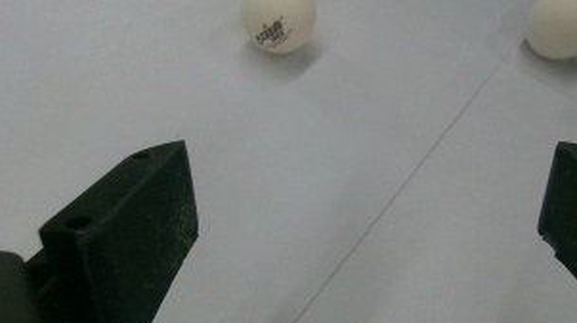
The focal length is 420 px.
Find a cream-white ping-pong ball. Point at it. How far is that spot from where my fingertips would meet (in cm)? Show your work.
Where the fingertips would meet: pixel (359, 181), depth ≈ 10.8 cm
Cream-white ping-pong ball: pixel (277, 8), depth ≈ 20.0 cm
Ahead = object depth − fingertip depth = 20.0 − 10.8 = 9.2 cm
Right of the fingertips ≈ -3.6 cm
Down from the fingertips ≈ -8.8 cm
Total distance = √(ahead² + right² + down²) = √(9.2² + (-3.6)² + (-8.8)²) = 13.2 cm
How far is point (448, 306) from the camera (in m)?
0.167
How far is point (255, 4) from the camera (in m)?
0.201
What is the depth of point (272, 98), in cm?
21.3
